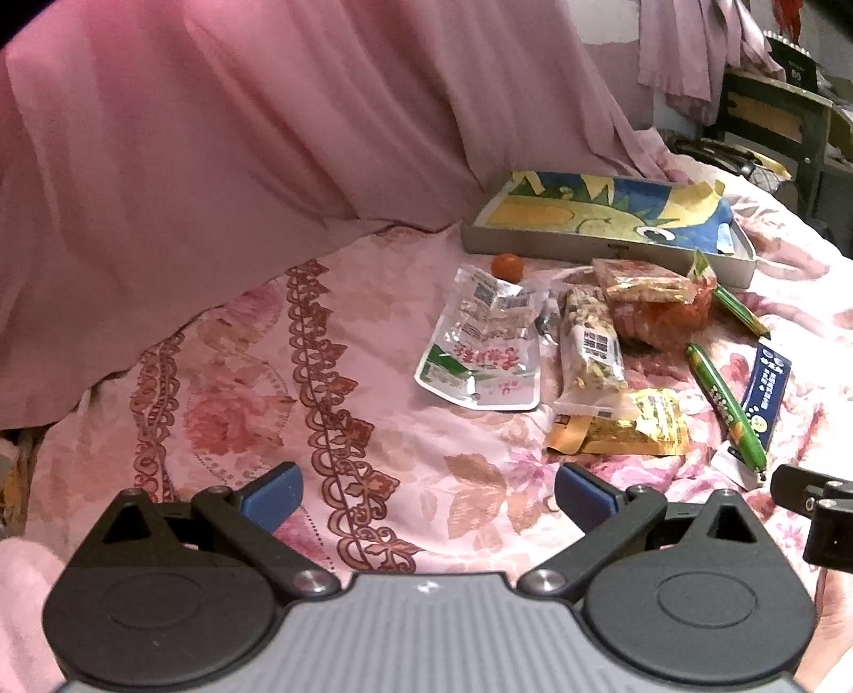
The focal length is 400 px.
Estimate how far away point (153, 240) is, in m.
0.418
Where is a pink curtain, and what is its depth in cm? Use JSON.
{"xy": [214, 160], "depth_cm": 42.9}
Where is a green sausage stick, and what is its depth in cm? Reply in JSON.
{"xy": [725, 405], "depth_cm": 24.6}
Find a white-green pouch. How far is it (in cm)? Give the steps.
Position in the image: (483, 352)
Endpoints: (435, 327), (540, 358)
Span in the image = √((540 − 435)² + (358 − 327)²) = 109 px
True span ≈ 8.9 cm
Distance from the camera = focal length × true span / span in the image = 400 × 8.9 / 109 = 32.7 cm
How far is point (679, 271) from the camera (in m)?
0.351
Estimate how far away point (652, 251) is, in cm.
35.6
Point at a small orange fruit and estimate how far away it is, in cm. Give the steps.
Position in the image: (507, 267)
Endpoints: (491, 262), (524, 272)
Span in the image = √((524 − 491)² + (272 − 262)²) = 34 px
True span ≈ 3.5 cm
Distance from the camera = focal length × true span / span in the image = 400 × 3.5 / 34 = 41.2 cm
